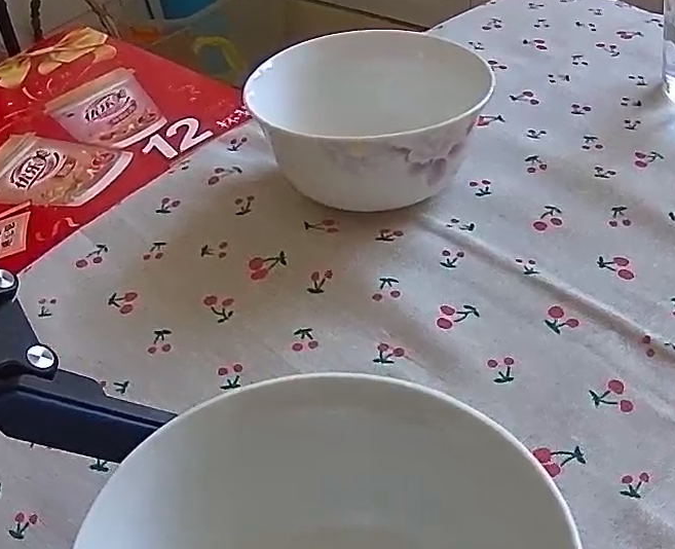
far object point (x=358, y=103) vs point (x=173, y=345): point (x=358, y=103)
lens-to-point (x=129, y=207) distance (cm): 39
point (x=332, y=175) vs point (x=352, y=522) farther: point (x=332, y=175)
